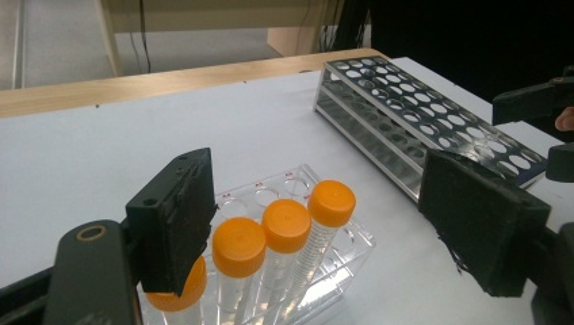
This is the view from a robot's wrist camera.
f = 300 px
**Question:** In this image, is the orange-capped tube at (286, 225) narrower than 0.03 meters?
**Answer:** Yes

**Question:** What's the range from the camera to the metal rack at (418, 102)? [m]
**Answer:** 0.323 meters

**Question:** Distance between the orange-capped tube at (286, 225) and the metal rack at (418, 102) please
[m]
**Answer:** 0.268 meters

